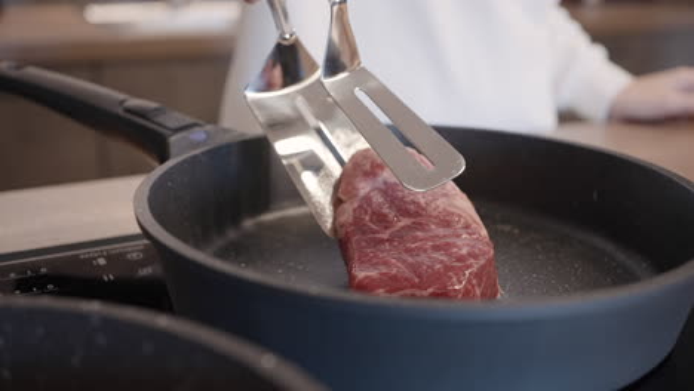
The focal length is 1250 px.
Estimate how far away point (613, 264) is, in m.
0.75
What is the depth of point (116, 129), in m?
0.80
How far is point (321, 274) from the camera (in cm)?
73.7
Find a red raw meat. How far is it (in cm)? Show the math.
Location: (411, 236)
Edges: (338, 193), (498, 289)
Size in the image = √((498 - 338)² + (289 - 193)²) = 187 px
Physical size ≈ 10.5 cm
Distance = focal length · physical size / size in the image = 1250 · 10.5 / 187 = 70.2 cm
